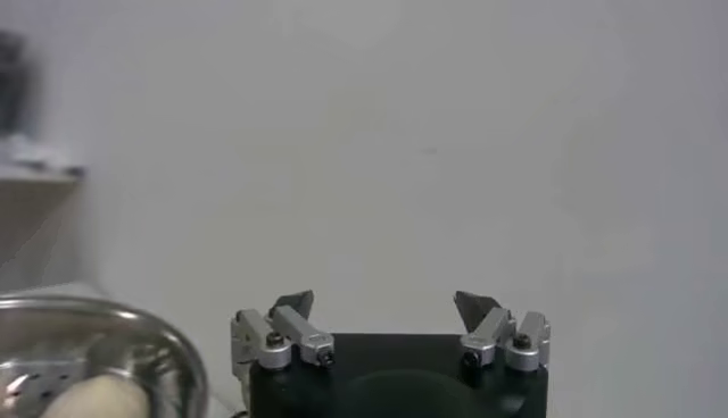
the spot at 49,383 distance to camera: 14.0 inches
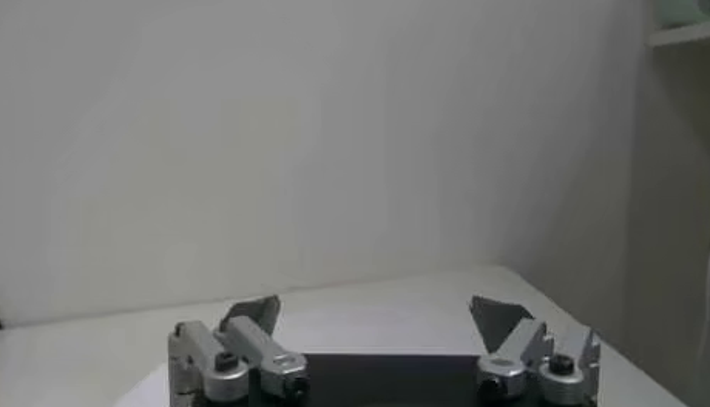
the spot at 182,201 distance to camera: 24.5 inches
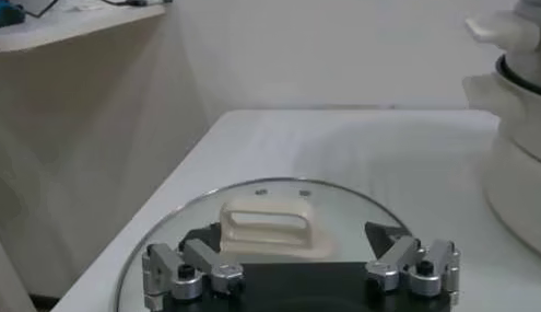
the spot at 154,123 distance to camera: 30.9 inches
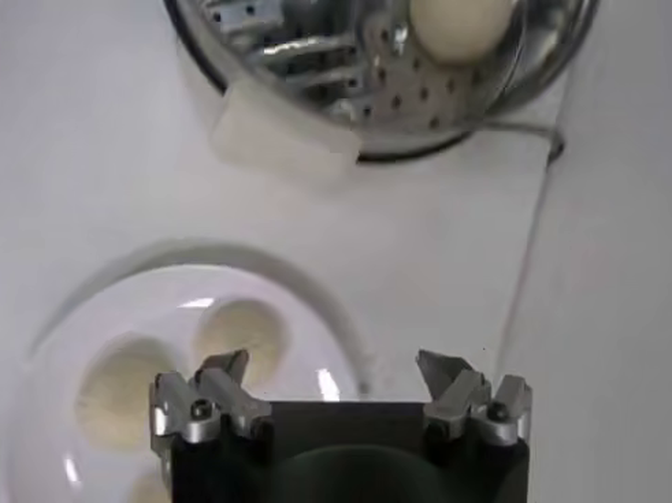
the spot at 88,263 distance to camera: 15.2 inches
